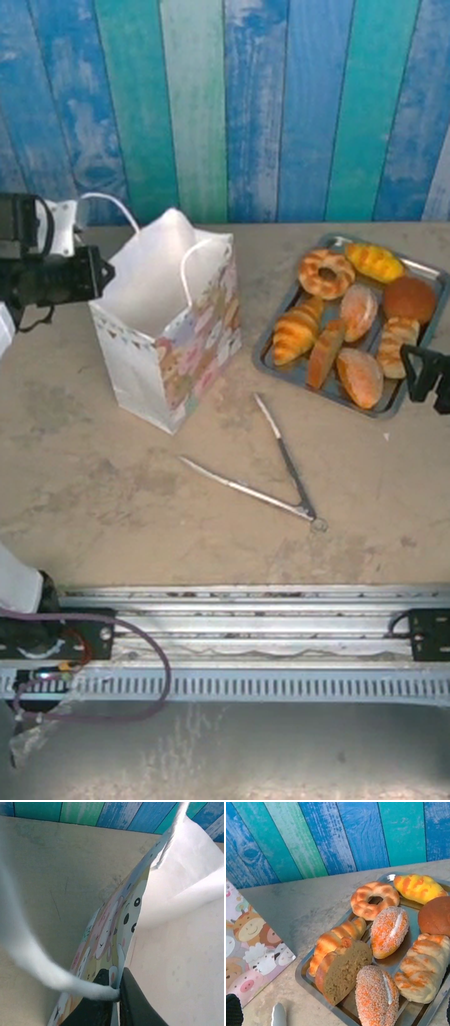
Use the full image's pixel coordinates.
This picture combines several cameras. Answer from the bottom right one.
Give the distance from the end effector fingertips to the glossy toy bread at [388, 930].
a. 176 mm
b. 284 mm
b
